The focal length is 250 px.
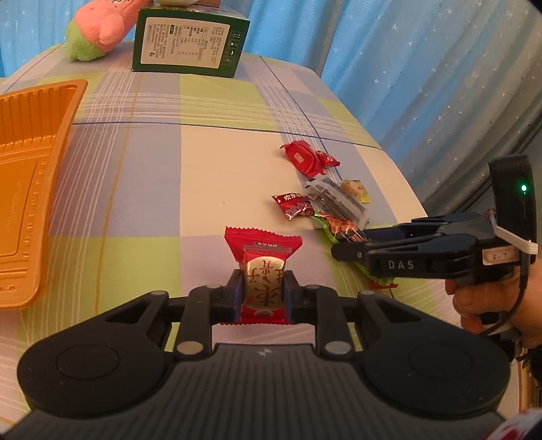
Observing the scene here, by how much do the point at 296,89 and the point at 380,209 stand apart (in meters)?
0.33

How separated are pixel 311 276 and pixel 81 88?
0.32 m

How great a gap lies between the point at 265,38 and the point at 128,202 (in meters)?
0.73

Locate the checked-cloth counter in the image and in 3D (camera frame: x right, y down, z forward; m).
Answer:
(152,176), at (-0.118, -0.040, 0.247)

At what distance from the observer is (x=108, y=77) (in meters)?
0.34

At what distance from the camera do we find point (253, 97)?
1.365 ft

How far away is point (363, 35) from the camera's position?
0.62 metres

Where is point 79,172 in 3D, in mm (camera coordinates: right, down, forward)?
(-199, -45, 216)

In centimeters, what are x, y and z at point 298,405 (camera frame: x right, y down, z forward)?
(0.7, 4.0, 4.1)

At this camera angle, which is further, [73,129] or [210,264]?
[73,129]

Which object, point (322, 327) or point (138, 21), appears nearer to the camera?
point (322, 327)

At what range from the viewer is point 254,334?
18.4cm

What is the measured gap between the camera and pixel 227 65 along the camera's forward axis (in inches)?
16.53

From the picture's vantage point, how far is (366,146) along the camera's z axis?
44.3 cm

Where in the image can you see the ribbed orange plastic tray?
(30, 162)

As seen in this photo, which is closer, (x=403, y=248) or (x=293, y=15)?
(x=403, y=248)

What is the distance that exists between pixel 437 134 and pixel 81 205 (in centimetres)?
114.9

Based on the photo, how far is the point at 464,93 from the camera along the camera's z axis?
67.4cm

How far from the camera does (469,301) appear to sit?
0.453ft
